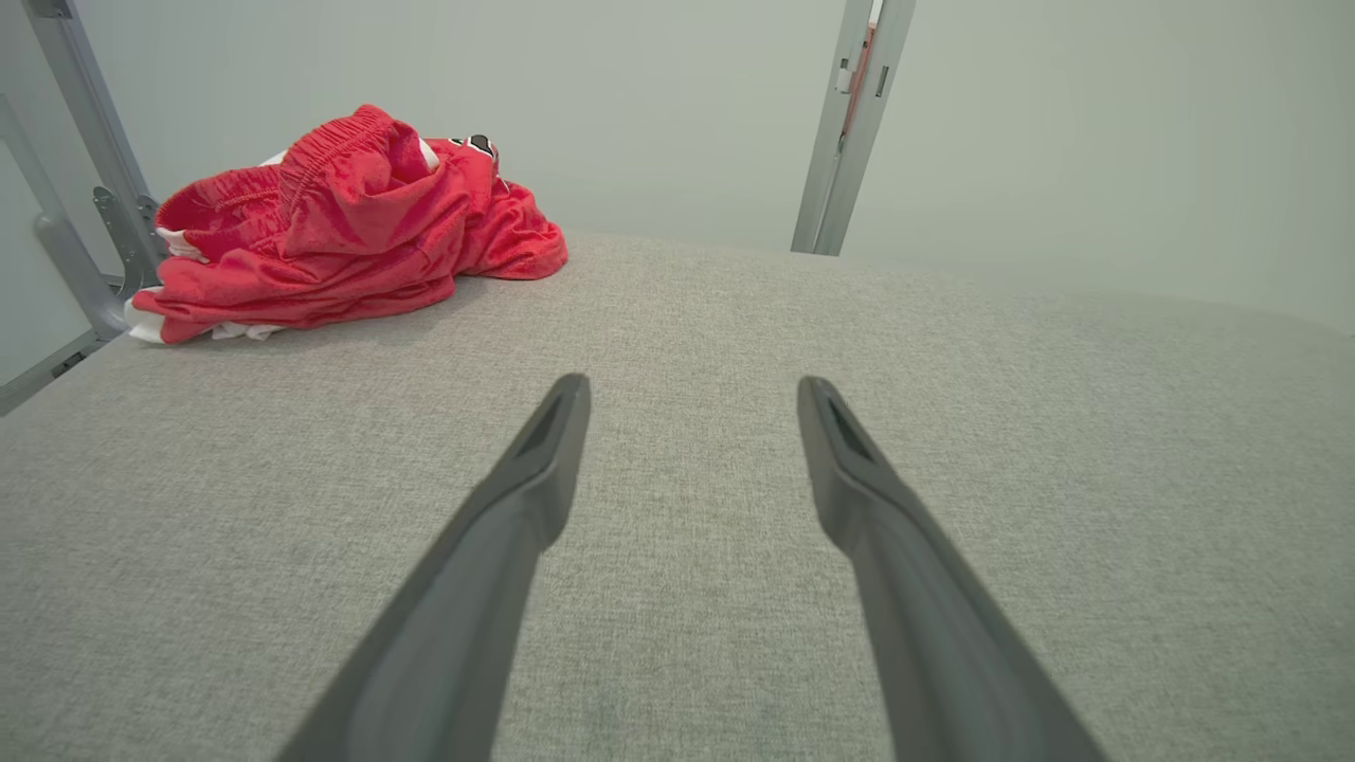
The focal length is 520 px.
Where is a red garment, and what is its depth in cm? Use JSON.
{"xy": [336, 234], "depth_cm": 25.0}
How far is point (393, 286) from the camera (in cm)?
28.6
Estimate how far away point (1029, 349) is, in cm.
33.8
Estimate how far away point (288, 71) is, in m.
0.644
